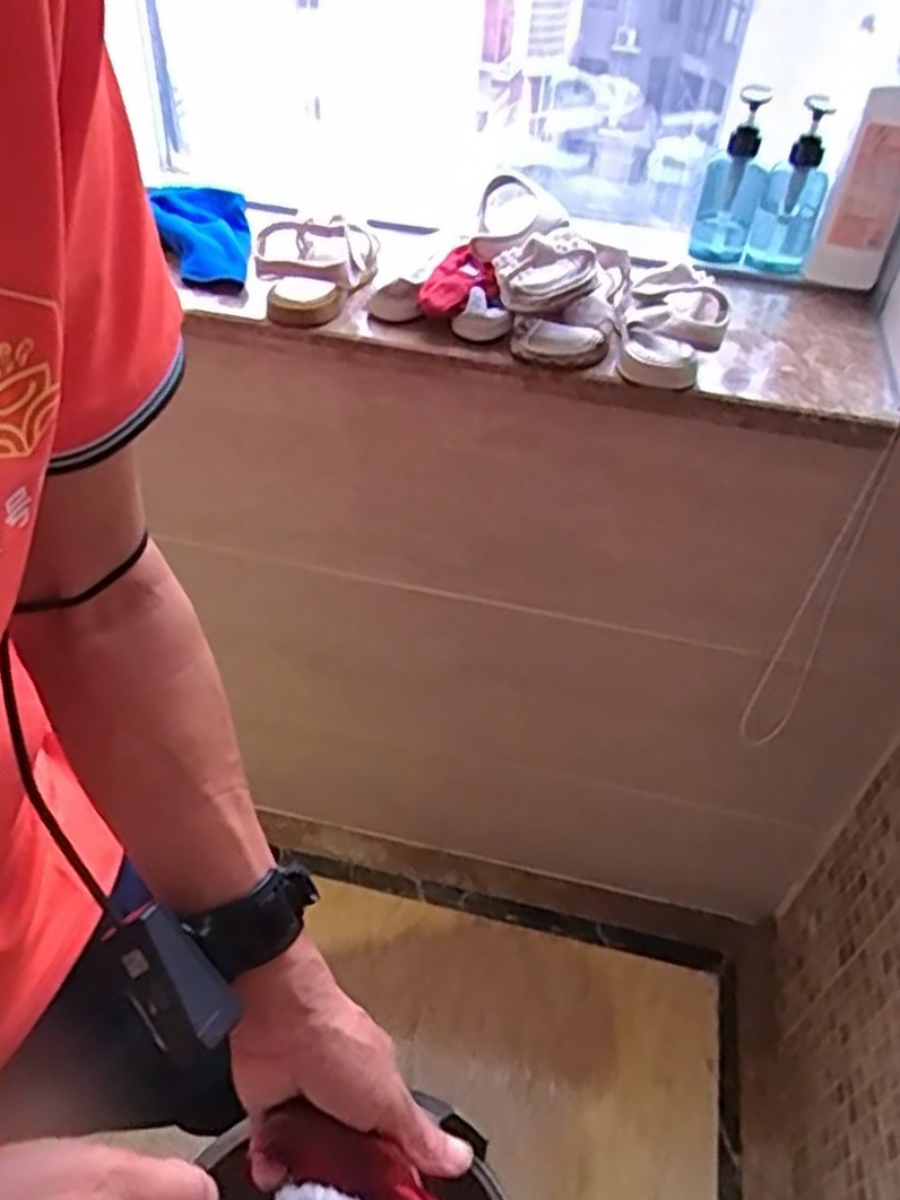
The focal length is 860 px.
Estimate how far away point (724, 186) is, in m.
0.796
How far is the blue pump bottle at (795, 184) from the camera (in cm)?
79.3
